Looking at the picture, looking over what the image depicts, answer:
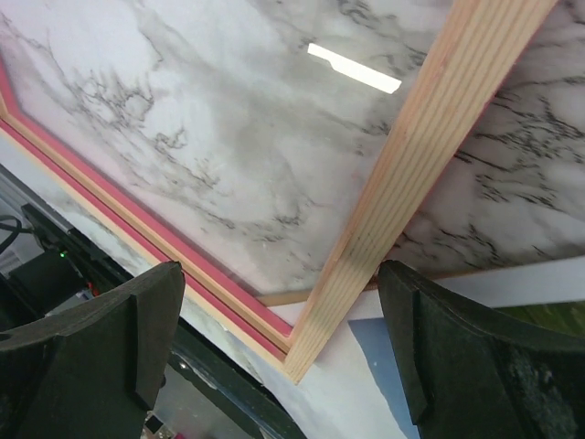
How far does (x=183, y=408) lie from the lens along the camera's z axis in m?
0.555

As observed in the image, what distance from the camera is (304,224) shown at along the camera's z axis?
0.176m

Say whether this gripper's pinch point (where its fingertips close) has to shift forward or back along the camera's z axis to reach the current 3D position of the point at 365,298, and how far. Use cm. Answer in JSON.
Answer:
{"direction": "forward", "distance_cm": 2.4}

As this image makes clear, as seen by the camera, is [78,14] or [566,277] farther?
[78,14]

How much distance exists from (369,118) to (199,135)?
0.096 meters

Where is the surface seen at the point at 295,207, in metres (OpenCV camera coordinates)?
(0.000, -0.007, 0.174)

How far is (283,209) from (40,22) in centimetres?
19.1

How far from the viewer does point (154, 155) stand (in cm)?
22.1

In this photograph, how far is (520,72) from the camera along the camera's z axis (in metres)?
0.096

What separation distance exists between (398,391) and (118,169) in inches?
9.29

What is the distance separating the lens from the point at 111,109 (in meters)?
0.221

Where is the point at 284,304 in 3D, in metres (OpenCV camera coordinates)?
(-0.006, 0.050, 0.218)

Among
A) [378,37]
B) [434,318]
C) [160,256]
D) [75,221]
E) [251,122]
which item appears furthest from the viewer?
[75,221]

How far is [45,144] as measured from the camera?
0.974 ft

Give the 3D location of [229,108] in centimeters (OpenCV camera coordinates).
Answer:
(-3.0, -5.2, 16.4)

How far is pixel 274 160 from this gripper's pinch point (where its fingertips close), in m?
0.050

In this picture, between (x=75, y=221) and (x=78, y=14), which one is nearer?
(x=78, y=14)

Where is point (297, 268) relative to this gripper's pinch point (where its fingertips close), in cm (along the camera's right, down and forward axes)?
(0.7, 0.6, 4.9)

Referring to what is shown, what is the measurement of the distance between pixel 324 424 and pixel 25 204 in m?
0.449

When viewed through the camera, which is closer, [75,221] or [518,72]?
[518,72]

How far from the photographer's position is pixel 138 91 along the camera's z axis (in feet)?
0.644

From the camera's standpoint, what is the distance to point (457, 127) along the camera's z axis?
100mm

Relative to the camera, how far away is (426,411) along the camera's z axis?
9.7cm

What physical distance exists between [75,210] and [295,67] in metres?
0.320

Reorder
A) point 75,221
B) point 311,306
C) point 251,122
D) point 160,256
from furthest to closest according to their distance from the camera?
point 75,221 → point 160,256 → point 311,306 → point 251,122

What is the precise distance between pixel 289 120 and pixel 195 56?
0.054 m

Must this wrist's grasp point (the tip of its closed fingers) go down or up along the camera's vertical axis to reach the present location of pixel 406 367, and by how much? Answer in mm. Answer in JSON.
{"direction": "down", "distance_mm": 27}
